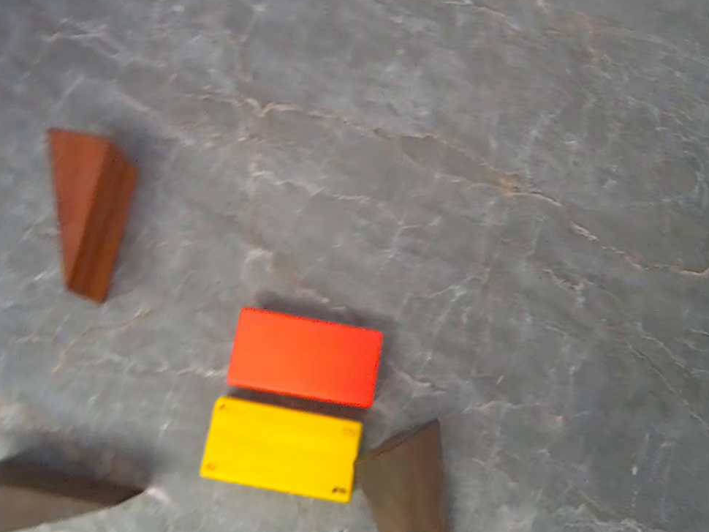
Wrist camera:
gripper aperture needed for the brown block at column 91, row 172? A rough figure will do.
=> Probably around 3 centimeters.
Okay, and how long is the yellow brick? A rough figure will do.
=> Around 6 centimeters, longest side.
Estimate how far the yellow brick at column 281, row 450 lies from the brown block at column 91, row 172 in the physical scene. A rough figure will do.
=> About 13 centimeters, straight-line.
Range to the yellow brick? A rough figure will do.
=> Roughly 19 centimeters.
